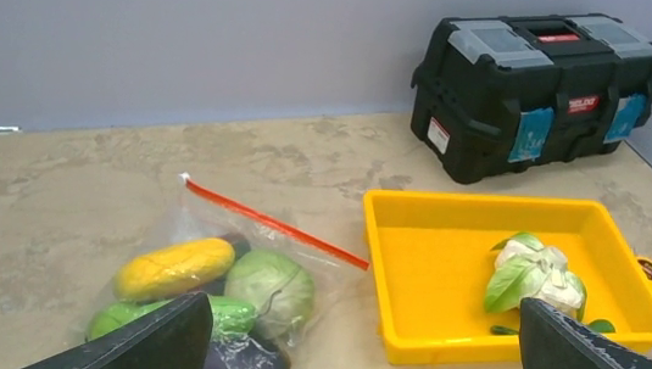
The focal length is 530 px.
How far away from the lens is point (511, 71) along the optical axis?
0.726 metres

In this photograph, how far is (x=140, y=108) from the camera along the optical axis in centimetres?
87.9

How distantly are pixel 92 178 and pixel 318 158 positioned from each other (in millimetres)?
326

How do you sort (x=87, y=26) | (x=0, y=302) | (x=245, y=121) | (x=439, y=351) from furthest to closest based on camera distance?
(x=245, y=121) > (x=87, y=26) > (x=0, y=302) > (x=439, y=351)

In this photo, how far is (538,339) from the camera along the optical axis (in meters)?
0.121

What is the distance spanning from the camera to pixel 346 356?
0.593 m

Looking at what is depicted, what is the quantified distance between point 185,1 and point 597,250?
2.293ft

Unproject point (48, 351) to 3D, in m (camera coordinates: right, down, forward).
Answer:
(-0.285, 0.174, 0.569)

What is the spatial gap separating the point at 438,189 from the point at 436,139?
0.091 metres

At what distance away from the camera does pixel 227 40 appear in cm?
84.0

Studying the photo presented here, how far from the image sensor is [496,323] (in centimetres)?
64.0

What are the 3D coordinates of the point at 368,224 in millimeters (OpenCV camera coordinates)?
(56, 52, 672)

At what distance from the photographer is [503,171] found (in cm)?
86.4

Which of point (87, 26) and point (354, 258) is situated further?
point (87, 26)

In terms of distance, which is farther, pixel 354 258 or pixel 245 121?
pixel 245 121

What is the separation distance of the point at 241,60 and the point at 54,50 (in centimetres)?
25.7

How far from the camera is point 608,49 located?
826mm
